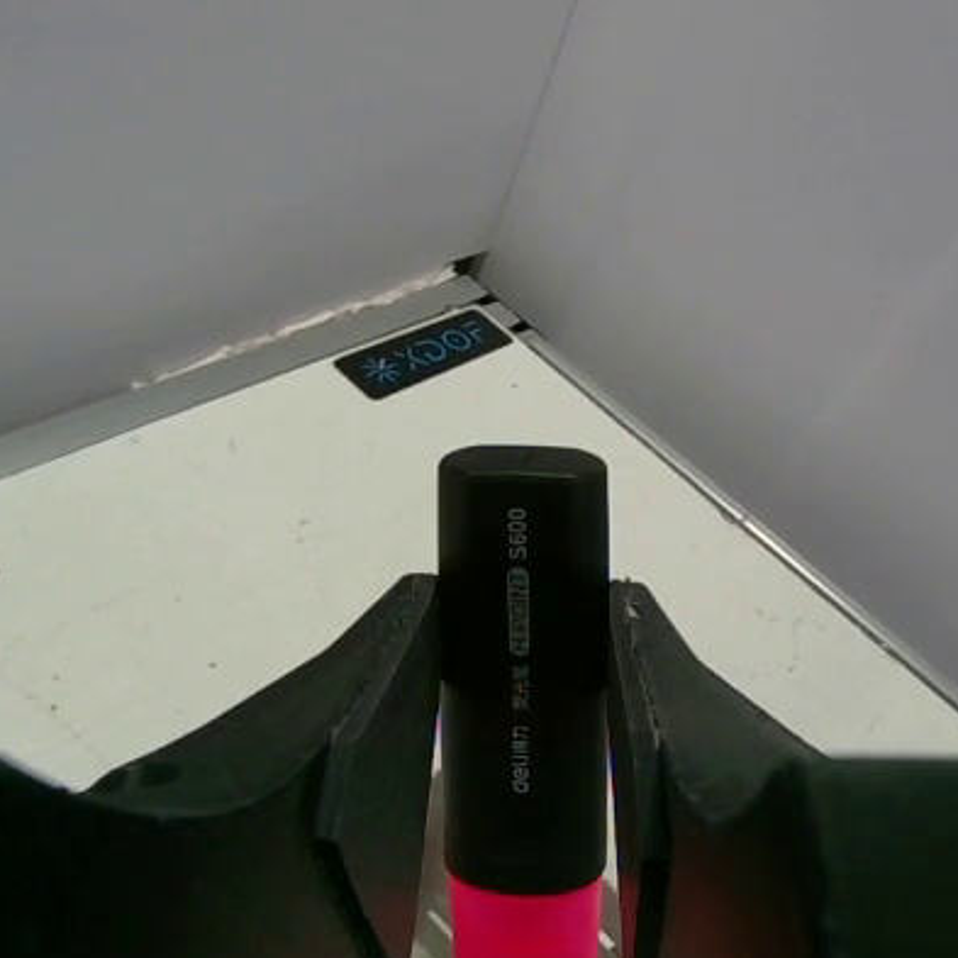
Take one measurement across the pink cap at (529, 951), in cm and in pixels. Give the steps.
Actual span ≈ 2.3 cm
Opposite edges: (454, 949), (598, 954)
Apparent span = √((598 - 454)² + (954 - 949)²) = 144 px
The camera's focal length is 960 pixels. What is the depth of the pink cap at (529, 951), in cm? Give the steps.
Depth = focal length × actual span / apparent span = 960 × 2.3 / 144 = 15.3 cm
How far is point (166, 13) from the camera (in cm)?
34.6
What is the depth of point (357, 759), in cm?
8.1
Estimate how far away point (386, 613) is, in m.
0.128
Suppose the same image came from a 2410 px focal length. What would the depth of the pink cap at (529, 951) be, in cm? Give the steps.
Depth = focal length × actual span / apparent span = 2410 × 2.3 / 144 = 38.5 cm
